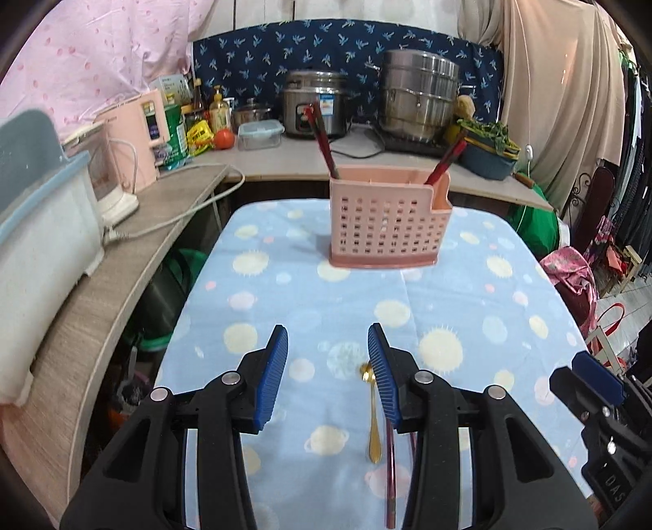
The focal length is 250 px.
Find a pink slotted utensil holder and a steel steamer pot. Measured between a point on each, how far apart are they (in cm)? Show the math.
Pink slotted utensil holder: pixel (387, 220), depth ≈ 33.8 cm
Steel steamer pot: pixel (420, 98), depth ≈ 60.6 cm
Difference in the image plane ≈ 49.0 cm
Depth difference = 60.6 - 33.8 = 26.8 cm
Straight-line distance = √(difference in the image plane² + depth difference²) = √(49.0² + 26.8²) = 55.9 cm
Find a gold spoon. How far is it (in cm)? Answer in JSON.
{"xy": [373, 412], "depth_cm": 23.1}
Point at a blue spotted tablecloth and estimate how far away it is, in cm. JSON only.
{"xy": [469, 310], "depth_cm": 32.4}
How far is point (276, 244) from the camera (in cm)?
43.9
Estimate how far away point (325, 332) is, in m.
0.31
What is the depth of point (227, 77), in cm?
84.7
